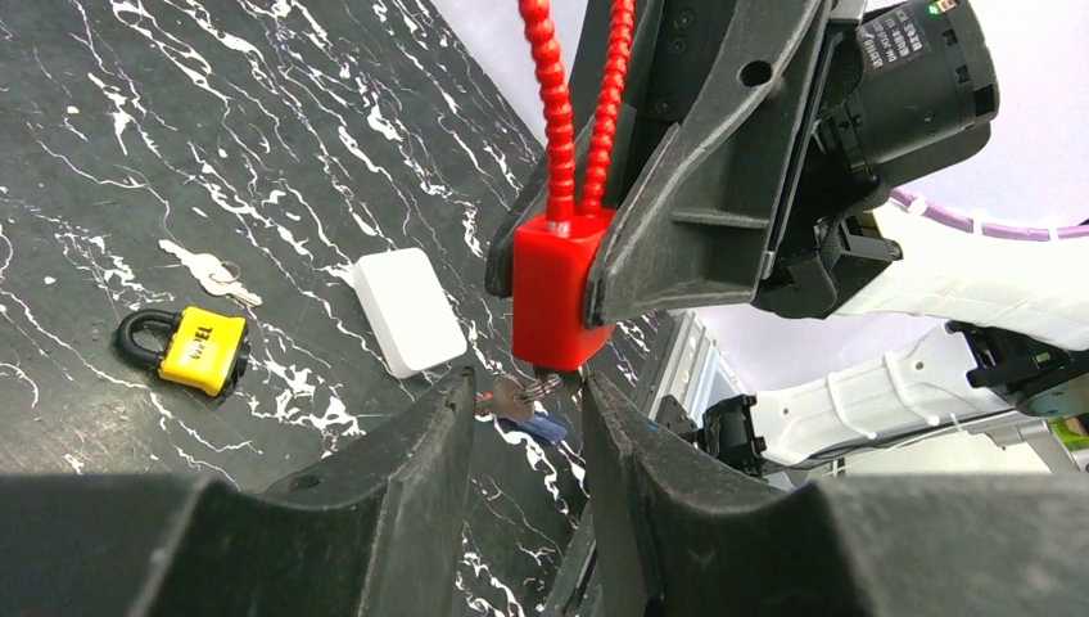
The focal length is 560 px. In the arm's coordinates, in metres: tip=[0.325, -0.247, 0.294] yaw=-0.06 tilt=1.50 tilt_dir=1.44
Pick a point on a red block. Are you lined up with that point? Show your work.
Red block: pixel (554, 343)
Spot straight below the gripper: (525, 379)
Gap right in the picture ≈ -0.015 m, ignoring height (the point only appears right of the landing spot because of the viewpoint)
Gap up in the picture ≈ -0.005 m, ignoring height (the point only appears above the landing spot because of the viewpoint)
Picture right, in the arm's axes = (cos(yaw), sin(yaw)) = (cos(-0.06), sin(-0.06)) = (0.998, -0.060)
Picture up, in the arm's axes = (-sin(yaw), cos(yaw)) = (0.060, 0.998)
Move = gap right * picture right + gap up * picture up = -0.015 * (0.998, -0.060) + (-0.005) * (0.060, 0.998) = (-0.015, -0.004) m
New position = tip + move = (0.325, -0.247) + (-0.015, -0.004) = (0.310, -0.251) m
Length of the move = sqrt((-0.015)^2 + (-0.004)^2) = 0.016 m
Lined up (within 0.02 m)? 0.016 < 0.02, so yes
